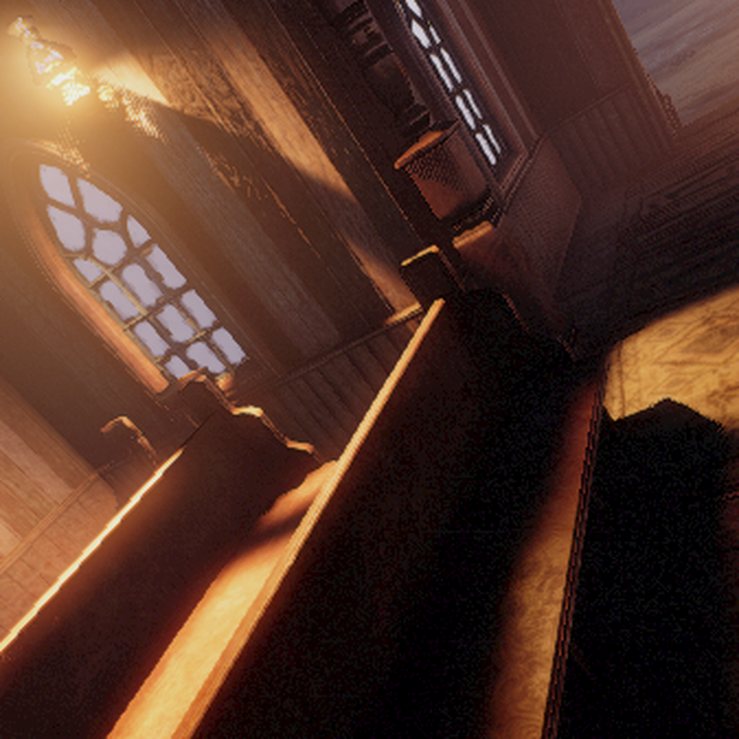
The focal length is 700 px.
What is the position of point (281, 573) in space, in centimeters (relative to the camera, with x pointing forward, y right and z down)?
(194, -23, 57)

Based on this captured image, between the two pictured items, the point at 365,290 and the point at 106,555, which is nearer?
the point at 106,555

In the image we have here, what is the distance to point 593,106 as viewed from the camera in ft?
23.9

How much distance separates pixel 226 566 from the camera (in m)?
3.86

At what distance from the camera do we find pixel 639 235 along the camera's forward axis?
564cm

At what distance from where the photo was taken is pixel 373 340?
15.9 feet

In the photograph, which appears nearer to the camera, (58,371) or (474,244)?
(474,244)

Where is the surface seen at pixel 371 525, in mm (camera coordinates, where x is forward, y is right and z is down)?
(2292, 17, 517)

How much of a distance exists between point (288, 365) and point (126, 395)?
1600 mm

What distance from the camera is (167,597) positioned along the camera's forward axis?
11.8 feet

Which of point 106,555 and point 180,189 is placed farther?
point 180,189

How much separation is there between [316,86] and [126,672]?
3195mm

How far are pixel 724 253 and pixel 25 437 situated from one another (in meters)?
5.73

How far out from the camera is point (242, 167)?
4.57 metres

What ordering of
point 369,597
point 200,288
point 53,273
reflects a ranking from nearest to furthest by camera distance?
point 369,597 → point 200,288 → point 53,273

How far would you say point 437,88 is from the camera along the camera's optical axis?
5354mm

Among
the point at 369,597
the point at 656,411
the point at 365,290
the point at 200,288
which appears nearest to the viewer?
the point at 369,597

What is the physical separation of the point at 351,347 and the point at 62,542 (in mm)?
3173

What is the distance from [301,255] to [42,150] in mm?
1773

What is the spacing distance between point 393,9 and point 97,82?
82.5 inches

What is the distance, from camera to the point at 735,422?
2946mm

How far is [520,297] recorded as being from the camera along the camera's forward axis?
4.35 meters

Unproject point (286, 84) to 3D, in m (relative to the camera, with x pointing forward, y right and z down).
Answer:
(4.19, -0.44, -1.60)
